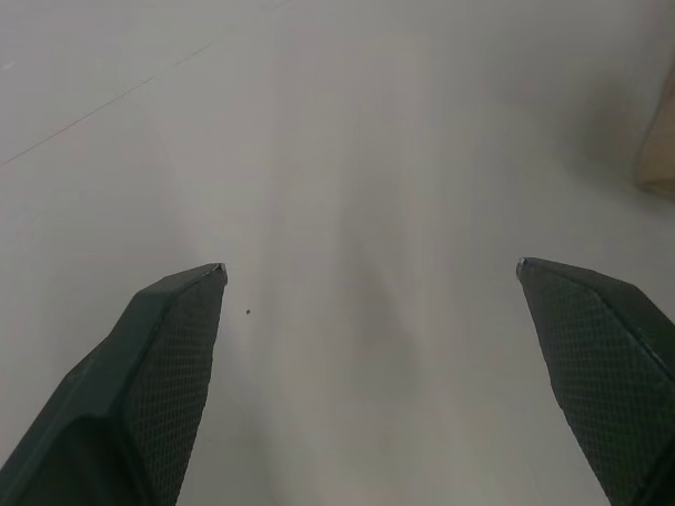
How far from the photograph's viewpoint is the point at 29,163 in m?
0.204

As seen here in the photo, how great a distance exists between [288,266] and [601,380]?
0.112 m

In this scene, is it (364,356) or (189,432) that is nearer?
(189,432)

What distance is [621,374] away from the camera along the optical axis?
0.216 feet

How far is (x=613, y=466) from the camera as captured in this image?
0.068 metres

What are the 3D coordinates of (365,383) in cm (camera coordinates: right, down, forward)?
(0.9, 4.1, 13.9)

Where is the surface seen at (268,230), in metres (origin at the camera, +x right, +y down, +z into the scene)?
(-0.027, -0.009, 0.171)

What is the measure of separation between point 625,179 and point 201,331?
164 millimetres

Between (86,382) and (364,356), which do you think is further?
(364,356)

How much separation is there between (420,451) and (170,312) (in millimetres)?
89

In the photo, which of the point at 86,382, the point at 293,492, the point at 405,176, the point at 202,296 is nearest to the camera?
the point at 86,382

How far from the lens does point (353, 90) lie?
0.198m

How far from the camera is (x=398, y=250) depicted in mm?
161

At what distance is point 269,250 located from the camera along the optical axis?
167 millimetres

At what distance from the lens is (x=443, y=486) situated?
116mm

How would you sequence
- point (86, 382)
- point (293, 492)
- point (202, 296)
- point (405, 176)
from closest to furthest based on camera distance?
1. point (86, 382)
2. point (202, 296)
3. point (293, 492)
4. point (405, 176)

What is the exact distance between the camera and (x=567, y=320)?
8.0 centimetres

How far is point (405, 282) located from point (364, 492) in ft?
0.222

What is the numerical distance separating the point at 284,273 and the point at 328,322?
0.083 ft

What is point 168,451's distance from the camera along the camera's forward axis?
66 millimetres

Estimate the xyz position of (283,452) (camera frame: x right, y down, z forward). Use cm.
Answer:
(-1.6, 5.9, 13.0)

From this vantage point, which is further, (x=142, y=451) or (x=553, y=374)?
(x=553, y=374)
